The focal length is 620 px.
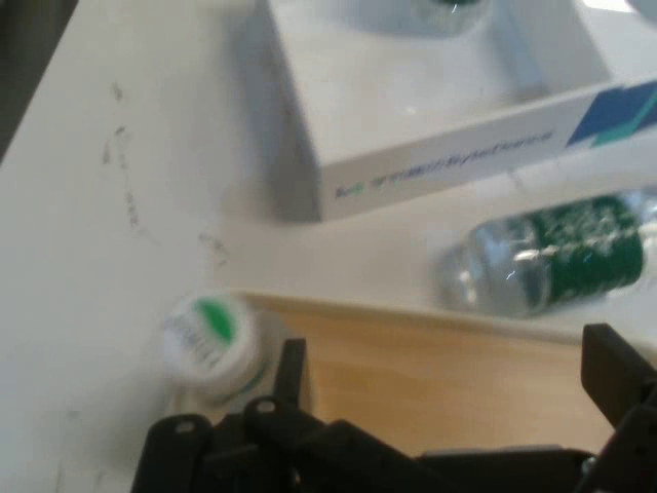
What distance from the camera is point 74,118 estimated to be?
473 millimetres

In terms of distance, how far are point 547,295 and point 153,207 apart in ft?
0.895

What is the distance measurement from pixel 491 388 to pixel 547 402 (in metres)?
0.036

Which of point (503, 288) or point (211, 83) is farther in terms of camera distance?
point (211, 83)

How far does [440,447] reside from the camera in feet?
1.255

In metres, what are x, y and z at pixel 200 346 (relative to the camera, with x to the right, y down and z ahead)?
(-0.044, 0.035, 0.214)

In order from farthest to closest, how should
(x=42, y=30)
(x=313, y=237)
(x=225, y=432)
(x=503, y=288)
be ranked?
(x=42, y=30) → (x=313, y=237) → (x=503, y=288) → (x=225, y=432)

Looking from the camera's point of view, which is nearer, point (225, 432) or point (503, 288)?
point (225, 432)

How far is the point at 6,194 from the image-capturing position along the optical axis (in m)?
0.450

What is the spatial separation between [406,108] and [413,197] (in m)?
0.075

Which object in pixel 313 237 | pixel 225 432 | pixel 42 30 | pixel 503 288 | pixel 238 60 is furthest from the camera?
pixel 42 30

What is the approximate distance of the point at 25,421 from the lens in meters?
0.392

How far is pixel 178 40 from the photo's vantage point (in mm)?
499

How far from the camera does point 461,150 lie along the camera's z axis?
40.6cm

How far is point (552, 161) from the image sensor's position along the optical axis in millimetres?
461

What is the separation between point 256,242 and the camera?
1.429 feet

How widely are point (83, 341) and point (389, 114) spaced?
0.887 feet

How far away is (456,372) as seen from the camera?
39.7 cm

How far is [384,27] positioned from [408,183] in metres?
0.153

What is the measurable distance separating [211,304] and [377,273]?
22.1 centimetres

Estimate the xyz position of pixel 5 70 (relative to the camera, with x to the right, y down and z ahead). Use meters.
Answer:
(-0.323, -0.176, 0.626)

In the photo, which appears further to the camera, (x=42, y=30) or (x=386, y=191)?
(x=42, y=30)

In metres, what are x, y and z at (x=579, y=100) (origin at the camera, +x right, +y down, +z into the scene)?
(0.157, -0.091, 0.392)
